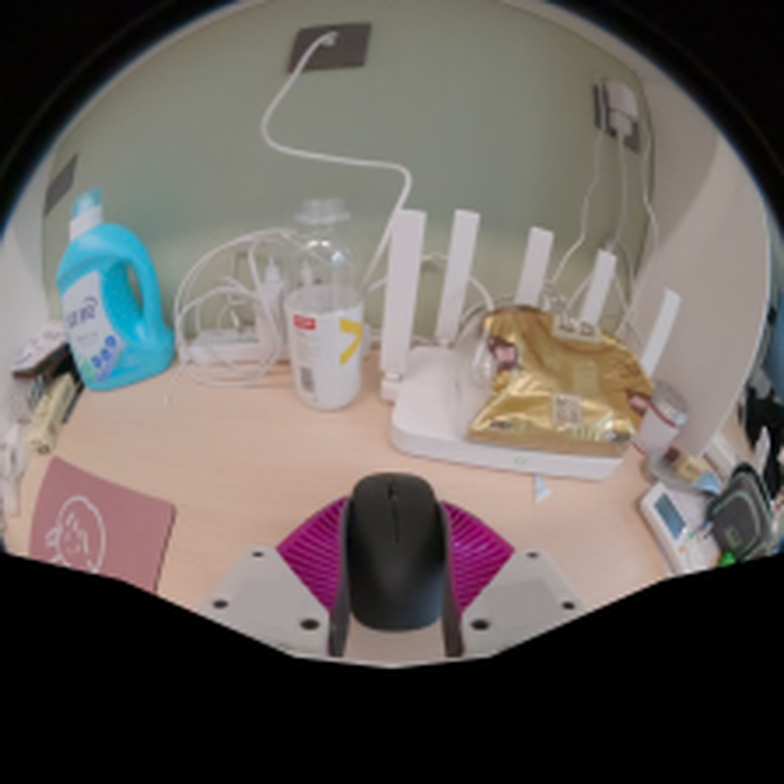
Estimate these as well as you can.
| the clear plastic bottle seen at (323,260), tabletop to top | 182 millimeters |
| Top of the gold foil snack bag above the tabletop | 122 millimeters |
